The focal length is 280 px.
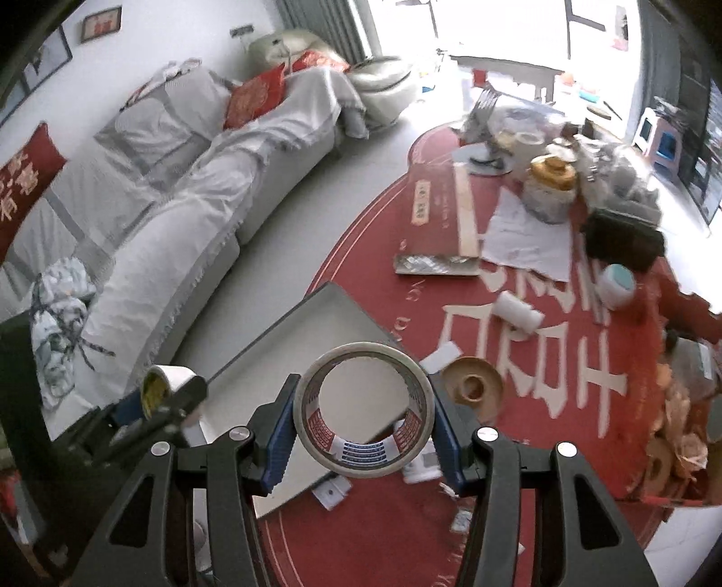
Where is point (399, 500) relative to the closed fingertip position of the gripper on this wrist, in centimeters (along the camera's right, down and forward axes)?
(3.8, 17.7, 12.7)

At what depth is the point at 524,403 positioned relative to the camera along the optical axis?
279 mm

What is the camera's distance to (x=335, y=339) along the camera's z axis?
1.253ft

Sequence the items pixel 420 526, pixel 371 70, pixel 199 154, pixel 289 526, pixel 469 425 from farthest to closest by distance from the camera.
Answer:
pixel 371 70 > pixel 199 154 > pixel 289 526 > pixel 420 526 > pixel 469 425

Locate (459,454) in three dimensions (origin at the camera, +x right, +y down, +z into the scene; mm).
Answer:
(27, 41, 69)

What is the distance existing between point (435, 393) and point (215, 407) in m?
0.391

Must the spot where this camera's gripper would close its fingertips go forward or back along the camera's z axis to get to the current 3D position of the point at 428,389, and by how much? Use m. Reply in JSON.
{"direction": "back", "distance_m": 0.034}

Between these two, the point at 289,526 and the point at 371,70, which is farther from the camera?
the point at 371,70

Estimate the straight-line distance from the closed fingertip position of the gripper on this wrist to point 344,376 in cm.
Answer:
22.8

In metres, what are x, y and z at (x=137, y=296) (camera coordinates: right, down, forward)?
(-0.694, -0.039, 0.647)

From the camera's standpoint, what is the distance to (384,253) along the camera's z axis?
45.0cm

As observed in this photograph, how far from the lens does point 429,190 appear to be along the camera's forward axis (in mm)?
479

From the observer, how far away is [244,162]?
885 millimetres

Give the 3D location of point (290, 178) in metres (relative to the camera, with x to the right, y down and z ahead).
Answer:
(-0.337, -0.596, 1.145)

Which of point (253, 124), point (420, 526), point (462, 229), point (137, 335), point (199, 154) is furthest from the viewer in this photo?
point (199, 154)

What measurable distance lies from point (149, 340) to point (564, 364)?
1.024 metres

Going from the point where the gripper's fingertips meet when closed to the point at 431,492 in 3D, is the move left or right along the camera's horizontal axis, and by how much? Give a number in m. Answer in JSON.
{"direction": "right", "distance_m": 0.073}

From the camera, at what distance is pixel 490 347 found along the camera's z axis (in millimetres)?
327

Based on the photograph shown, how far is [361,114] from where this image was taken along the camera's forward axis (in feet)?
4.330

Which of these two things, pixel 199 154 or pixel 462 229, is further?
pixel 199 154

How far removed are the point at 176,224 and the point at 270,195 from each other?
44.4cm

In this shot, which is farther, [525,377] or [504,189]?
[504,189]

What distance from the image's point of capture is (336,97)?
1.157 m

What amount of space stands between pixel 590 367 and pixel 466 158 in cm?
51.2

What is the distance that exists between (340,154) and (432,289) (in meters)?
1.511

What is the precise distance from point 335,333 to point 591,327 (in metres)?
0.373

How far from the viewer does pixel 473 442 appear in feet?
0.236
